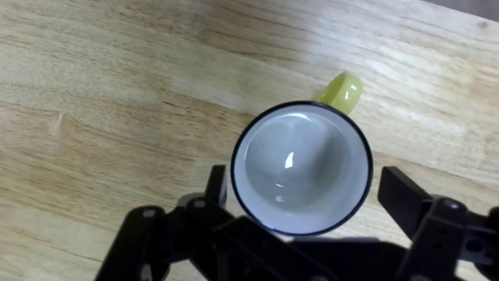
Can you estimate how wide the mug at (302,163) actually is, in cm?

10 cm.

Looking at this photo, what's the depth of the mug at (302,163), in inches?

11 in.

